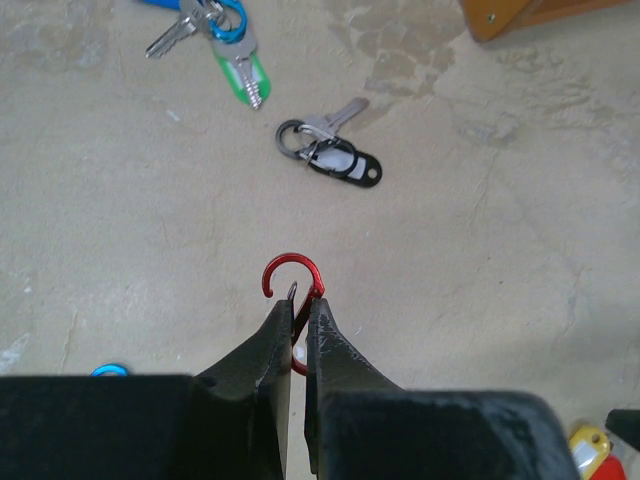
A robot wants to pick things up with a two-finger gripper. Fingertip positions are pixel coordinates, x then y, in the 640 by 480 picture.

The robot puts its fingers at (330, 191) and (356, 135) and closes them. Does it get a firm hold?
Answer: Yes

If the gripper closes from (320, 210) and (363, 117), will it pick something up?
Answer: Yes

